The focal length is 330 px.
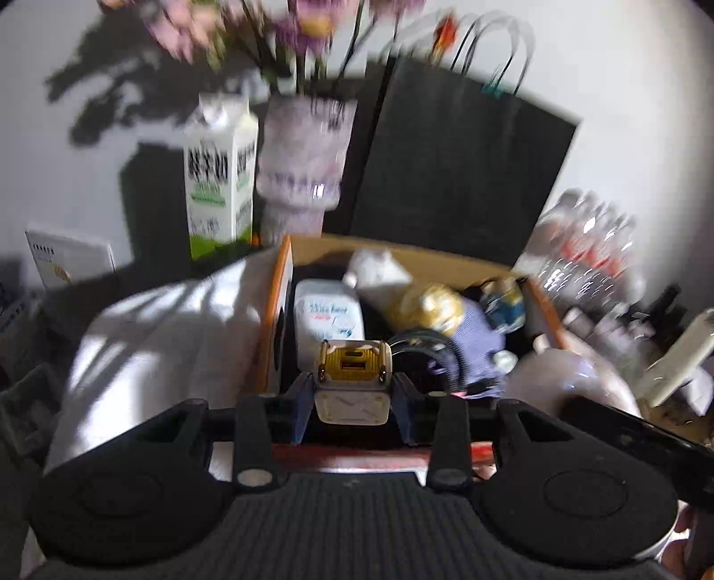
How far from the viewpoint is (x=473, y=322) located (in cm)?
37.5

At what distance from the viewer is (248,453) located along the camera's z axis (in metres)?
0.067

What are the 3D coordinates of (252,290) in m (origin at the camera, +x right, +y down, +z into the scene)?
(-0.100, -0.008, 0.319)

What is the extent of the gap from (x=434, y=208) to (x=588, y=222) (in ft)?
1.066

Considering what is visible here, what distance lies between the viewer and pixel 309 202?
0.415 meters

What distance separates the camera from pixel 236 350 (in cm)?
27.7

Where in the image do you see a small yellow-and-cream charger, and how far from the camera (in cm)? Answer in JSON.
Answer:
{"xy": [353, 384], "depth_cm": 13.6}

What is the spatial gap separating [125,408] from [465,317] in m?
0.362

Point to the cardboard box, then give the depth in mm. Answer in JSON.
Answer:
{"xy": [279, 295], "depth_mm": 294}

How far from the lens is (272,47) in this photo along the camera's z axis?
293 millimetres

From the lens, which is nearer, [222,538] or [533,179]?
[222,538]

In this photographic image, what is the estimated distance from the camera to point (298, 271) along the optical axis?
1.199 feet

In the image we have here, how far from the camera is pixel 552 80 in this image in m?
0.354

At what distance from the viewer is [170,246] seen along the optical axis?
62.7 centimetres

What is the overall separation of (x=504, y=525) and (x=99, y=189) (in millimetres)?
818

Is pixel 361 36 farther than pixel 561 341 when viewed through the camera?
No

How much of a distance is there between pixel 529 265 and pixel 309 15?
21.74 inches

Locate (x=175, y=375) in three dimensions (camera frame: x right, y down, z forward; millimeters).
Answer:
(-156, 67, 256)

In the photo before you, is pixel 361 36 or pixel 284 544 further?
pixel 361 36
